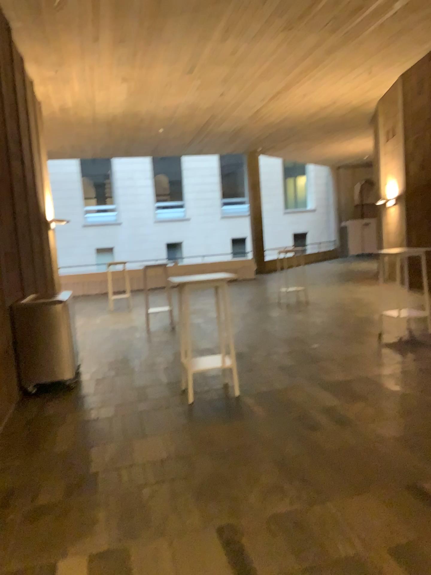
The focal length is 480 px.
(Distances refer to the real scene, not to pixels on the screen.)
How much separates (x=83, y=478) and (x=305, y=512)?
1509 mm

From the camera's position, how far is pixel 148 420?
4.22 meters

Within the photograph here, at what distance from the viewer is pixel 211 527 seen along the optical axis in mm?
2559

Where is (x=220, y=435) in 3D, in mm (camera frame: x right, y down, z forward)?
(43, 1217, 3781)

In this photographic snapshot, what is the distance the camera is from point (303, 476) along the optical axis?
3.05m

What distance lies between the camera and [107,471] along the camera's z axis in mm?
3303

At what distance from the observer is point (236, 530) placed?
2.52 metres

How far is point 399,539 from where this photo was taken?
7.75 feet

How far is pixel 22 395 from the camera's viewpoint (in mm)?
4996

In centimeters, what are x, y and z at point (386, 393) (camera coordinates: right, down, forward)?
(158, 103, 441)

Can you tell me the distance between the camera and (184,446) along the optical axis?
3625 millimetres

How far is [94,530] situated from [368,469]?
1701 mm

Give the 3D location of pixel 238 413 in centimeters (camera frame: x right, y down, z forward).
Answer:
(21, 117, 423)

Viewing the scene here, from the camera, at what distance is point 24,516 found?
2840 mm
